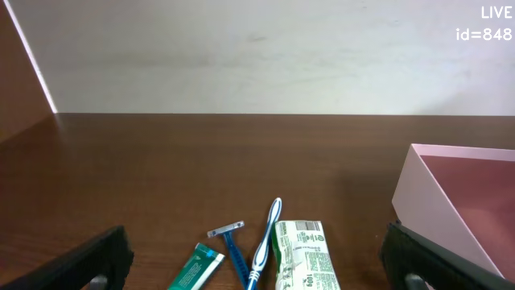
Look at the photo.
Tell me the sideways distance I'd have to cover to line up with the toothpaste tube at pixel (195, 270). Left: 6.3 cm
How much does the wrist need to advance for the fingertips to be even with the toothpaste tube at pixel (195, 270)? Around 10.9 cm
